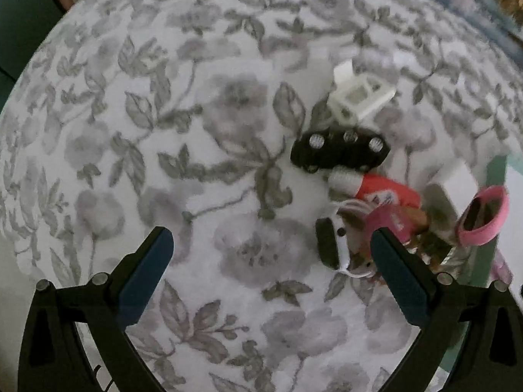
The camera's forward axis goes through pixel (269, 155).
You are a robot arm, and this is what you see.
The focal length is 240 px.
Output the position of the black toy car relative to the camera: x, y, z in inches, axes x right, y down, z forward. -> [2.4, -0.4, 6.1]
